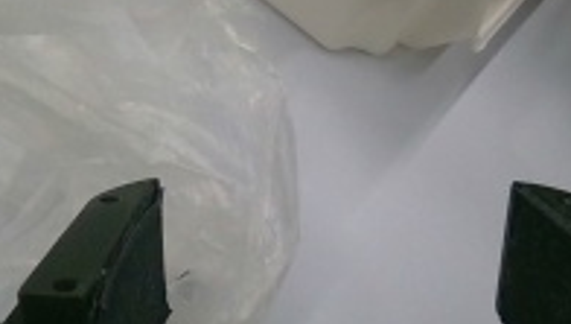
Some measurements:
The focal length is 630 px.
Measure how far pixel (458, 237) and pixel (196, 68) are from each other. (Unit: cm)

approx 11.7 cm

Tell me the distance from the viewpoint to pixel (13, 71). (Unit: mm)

About 218 mm from the camera.

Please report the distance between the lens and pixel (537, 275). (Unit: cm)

About 9.4 cm from the camera.

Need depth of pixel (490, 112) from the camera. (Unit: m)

The depth is 0.274 m.

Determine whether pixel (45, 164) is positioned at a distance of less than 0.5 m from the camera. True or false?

true

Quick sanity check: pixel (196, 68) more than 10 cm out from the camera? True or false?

true

